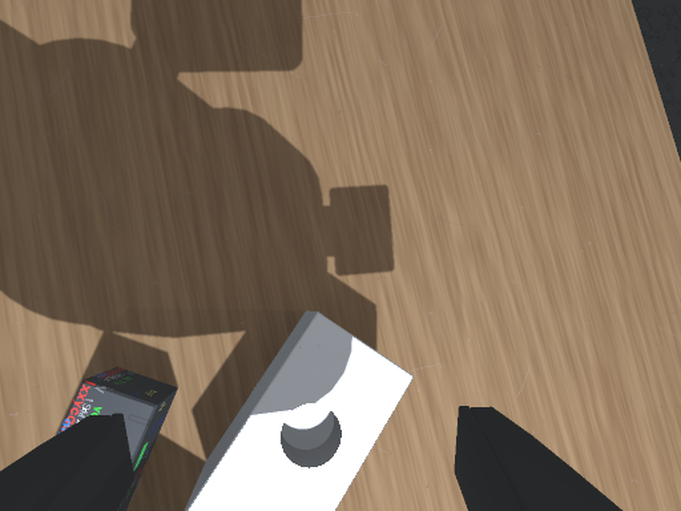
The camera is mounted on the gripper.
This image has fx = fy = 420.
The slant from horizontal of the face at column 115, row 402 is 1°.
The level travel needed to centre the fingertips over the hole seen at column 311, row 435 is 1.6 centimetres.
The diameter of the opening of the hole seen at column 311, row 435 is 2.1 centimetres.
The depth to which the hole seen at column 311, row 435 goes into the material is 1.8 centimetres.
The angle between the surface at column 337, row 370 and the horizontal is 0°.
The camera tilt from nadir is 12°.
